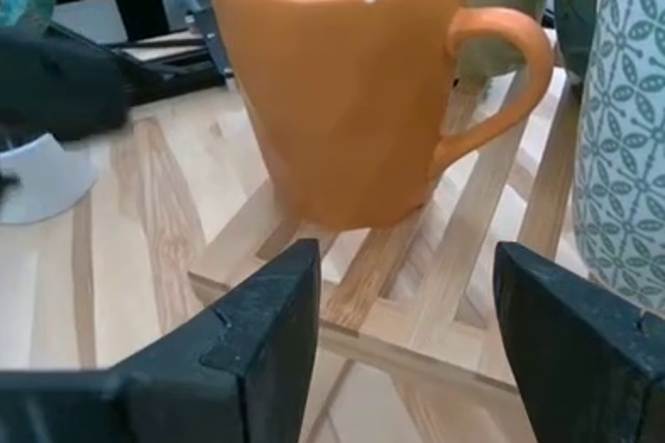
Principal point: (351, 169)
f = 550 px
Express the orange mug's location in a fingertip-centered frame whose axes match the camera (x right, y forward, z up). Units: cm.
-1.4, 5.1, 6.2

